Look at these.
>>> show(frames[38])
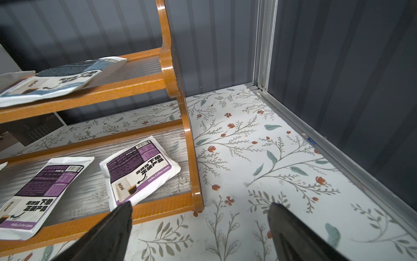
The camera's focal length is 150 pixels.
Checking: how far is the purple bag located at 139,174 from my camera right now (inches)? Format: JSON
{"estimate_in": 8.5}
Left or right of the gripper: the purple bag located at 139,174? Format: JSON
{"estimate": "left"}
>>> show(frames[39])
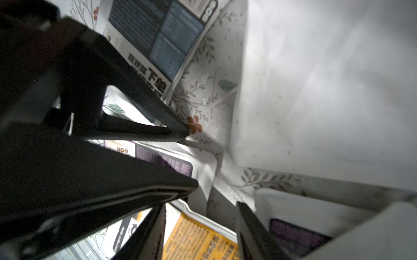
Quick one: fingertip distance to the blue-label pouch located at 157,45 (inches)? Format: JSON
{"estimate_in": 4.6}
